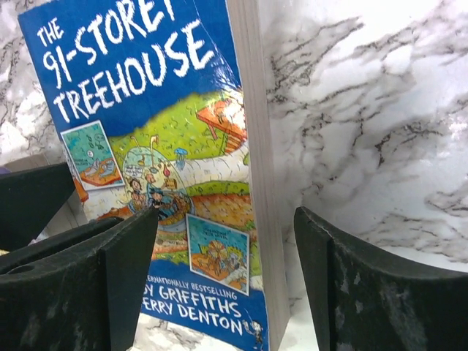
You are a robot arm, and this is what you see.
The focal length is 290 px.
Taken left-right from the claw, the book at (153,84) is located 3 centimetres left.
To be level with the book at (153,84), the gripper must still advance 3 centimetres.
